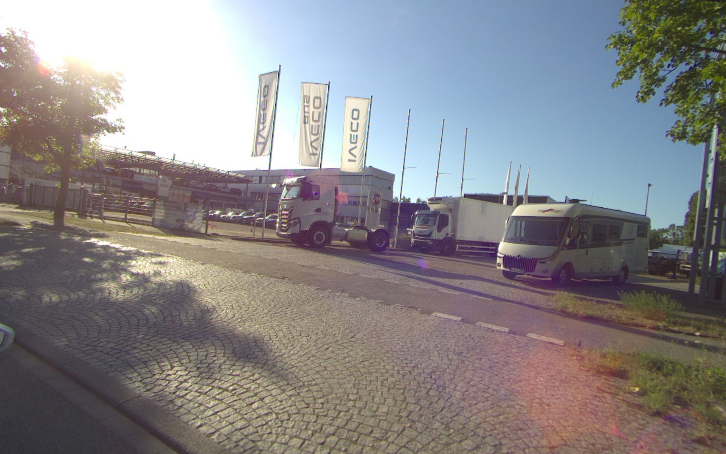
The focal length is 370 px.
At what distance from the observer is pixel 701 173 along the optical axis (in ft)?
39.2

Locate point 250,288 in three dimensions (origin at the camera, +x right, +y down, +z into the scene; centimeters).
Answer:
(-216, 94, 705)

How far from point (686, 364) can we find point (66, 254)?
39.8 feet

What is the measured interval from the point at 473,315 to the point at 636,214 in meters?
12.6

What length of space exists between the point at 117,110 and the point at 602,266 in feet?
83.7

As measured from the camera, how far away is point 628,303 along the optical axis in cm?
780

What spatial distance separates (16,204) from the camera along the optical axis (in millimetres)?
28369

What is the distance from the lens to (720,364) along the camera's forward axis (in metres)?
4.74

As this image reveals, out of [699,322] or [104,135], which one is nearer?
[699,322]

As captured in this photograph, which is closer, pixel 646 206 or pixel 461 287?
pixel 461 287

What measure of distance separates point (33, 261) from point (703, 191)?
18.2 meters

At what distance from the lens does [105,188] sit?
53.2 m

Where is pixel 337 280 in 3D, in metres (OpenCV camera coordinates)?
(-0.65, 1.00, 8.94)

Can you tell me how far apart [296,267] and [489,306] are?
17.3ft

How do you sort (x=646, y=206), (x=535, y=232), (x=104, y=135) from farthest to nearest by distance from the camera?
(x=646, y=206)
(x=104, y=135)
(x=535, y=232)

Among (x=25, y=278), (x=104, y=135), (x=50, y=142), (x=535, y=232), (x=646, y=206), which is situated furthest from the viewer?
(x=646, y=206)

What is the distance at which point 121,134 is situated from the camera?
67.7ft

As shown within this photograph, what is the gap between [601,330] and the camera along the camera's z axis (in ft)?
21.0

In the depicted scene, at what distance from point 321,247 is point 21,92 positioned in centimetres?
1573

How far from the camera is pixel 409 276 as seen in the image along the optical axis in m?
10.9

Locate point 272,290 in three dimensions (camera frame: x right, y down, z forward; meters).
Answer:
(-1.77, 0.99, 7.14)

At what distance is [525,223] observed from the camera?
14107 millimetres

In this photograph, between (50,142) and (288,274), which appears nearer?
(288,274)
